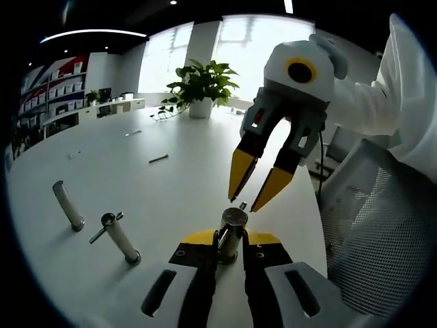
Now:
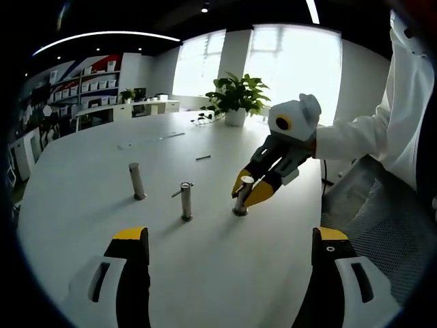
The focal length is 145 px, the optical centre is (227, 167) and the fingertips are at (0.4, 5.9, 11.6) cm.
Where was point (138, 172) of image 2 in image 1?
[64, 193]
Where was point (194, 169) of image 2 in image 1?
[146, 176]
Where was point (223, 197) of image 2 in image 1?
[184, 217]
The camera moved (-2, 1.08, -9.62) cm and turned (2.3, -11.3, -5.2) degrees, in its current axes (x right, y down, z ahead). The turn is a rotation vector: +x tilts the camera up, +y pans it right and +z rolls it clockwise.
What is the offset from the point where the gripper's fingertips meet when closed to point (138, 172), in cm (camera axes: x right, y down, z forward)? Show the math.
In image 1: (64, 193)
Lens distortion: too large to triangulate
Depth by eye ≈ 20.8 cm
Right of the camera ≈ -14.7 cm
Down from the camera ≈ 0.9 cm
Offset = (right, down, depth) - fingertips = (-14.7, 0.9, 20.8) - (0.4, 5.9, 11.6) = (-15.1, -5.0, 9.2) cm
Would the fingertips close on that exact spot? no
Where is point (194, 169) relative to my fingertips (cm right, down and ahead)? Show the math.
In image 1: (146, 176)
Lens distortion: too large to triangulate
Depth by eye ≈ 35.0 cm
Right of the camera ≈ -8.0 cm
Down from the camera ≈ 0.7 cm
Offset = (right, down, depth) - fingertips = (-8.0, 0.7, 35.0) - (0.4, 5.9, 11.6) = (-8.4, -5.2, 23.4) cm
Would the fingertips close on that exact spot? no
